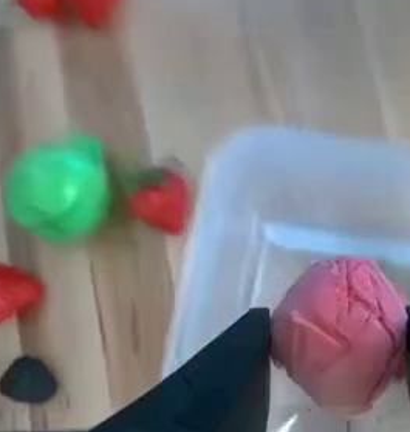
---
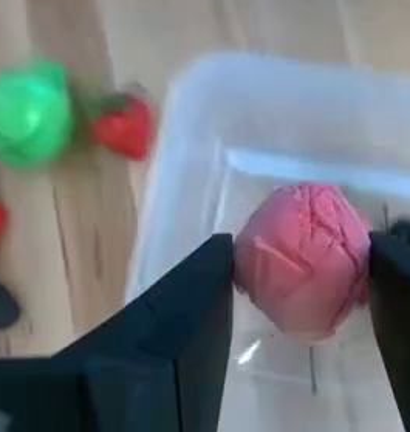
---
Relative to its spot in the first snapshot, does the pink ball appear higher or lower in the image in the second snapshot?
Higher.
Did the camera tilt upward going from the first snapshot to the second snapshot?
No.
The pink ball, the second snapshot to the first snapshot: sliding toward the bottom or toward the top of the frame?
Toward the bottom.
